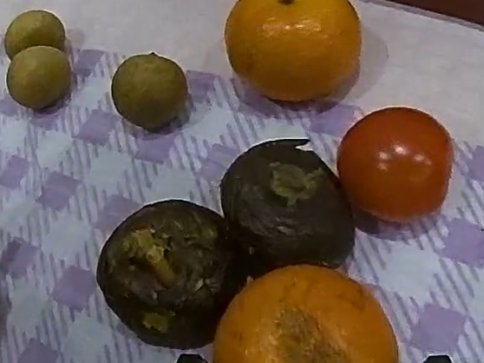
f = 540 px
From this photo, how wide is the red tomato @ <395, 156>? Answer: ~29mm.
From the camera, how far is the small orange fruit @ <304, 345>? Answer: ~105mm.
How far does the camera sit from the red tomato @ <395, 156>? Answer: ~131mm.
